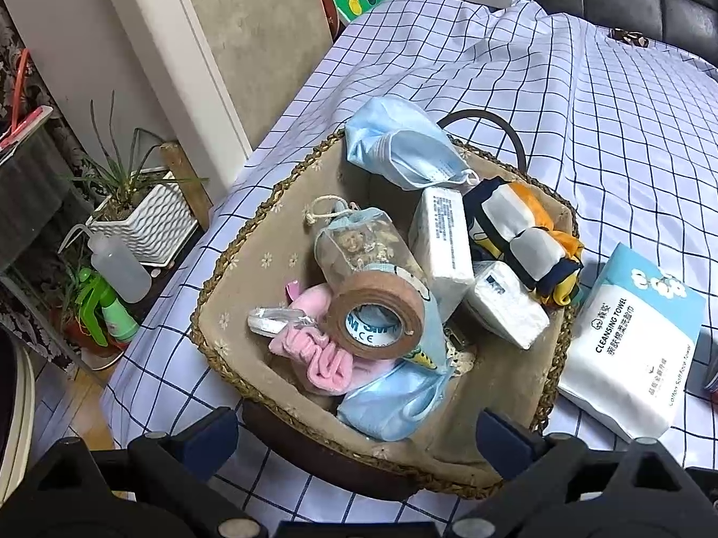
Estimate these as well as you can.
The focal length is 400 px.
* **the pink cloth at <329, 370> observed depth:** 18.6 cm.
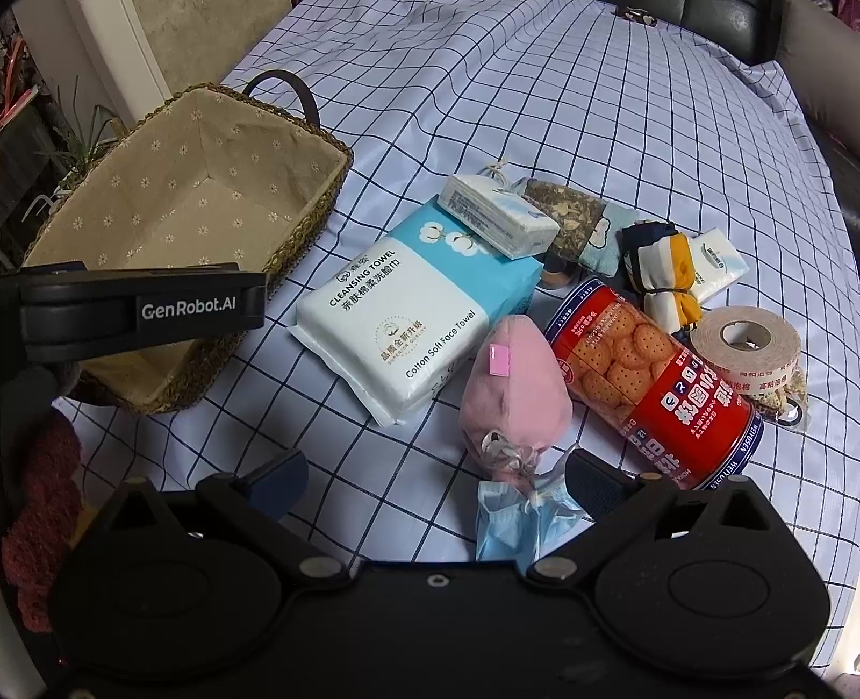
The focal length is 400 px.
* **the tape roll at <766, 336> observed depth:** 22.1 cm.
